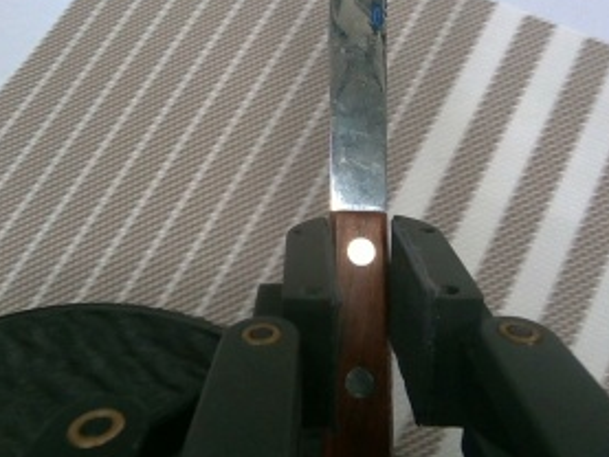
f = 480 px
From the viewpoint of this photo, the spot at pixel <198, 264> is 15.7 centimeters away.
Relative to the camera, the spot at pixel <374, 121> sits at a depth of 10.3 centimeters.
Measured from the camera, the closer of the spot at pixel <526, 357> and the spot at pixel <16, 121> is the spot at pixel <526, 357>.
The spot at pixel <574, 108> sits 16.0 centimeters from the camera.
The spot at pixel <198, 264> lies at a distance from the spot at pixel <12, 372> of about 5.9 centimeters.
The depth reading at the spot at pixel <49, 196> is 17.0 centimeters.
